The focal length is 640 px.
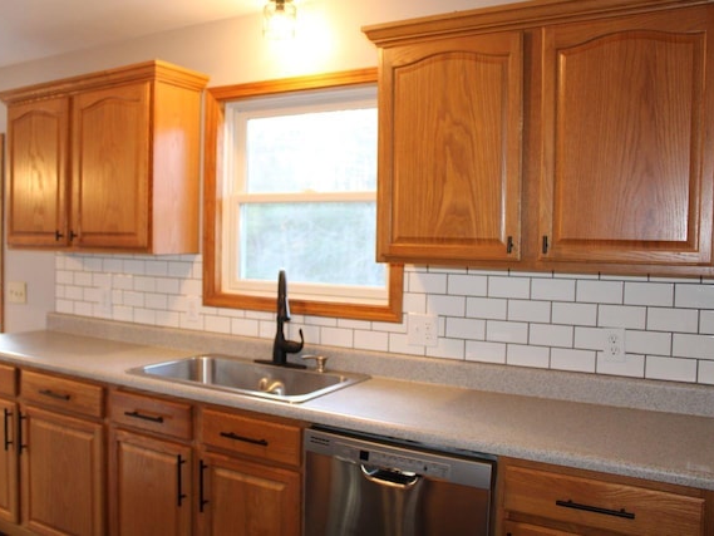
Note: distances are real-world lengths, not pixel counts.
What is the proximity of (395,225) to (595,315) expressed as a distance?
0.76m

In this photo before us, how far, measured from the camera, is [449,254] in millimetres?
2137

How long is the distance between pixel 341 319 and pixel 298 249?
42 centimetres

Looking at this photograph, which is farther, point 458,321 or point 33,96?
point 33,96

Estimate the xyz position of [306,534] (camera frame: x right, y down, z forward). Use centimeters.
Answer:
(-16, 86, 208)

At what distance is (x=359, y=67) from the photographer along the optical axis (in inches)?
106

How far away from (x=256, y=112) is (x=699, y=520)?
238 cm

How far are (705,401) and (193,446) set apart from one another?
1.74 meters

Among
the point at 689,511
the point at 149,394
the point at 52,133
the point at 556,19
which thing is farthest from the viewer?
the point at 52,133

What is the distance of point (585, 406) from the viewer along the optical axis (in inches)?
85.9

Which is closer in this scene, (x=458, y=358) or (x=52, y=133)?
(x=458, y=358)

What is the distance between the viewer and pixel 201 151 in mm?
3123

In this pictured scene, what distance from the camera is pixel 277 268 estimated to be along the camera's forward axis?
3029mm

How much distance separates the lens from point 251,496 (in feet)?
7.21

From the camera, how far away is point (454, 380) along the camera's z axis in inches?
96.3

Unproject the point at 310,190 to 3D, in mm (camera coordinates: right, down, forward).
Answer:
(-210, -352, 2907)

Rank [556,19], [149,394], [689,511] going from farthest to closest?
1. [149,394]
2. [556,19]
3. [689,511]

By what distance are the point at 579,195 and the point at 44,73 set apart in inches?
130

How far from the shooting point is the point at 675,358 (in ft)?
7.00

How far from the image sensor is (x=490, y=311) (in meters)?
2.43

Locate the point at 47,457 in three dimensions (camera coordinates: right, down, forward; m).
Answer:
(-1.36, 0.83, 2.81)

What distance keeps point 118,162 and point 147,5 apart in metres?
0.73

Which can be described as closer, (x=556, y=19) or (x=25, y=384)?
(x=556, y=19)
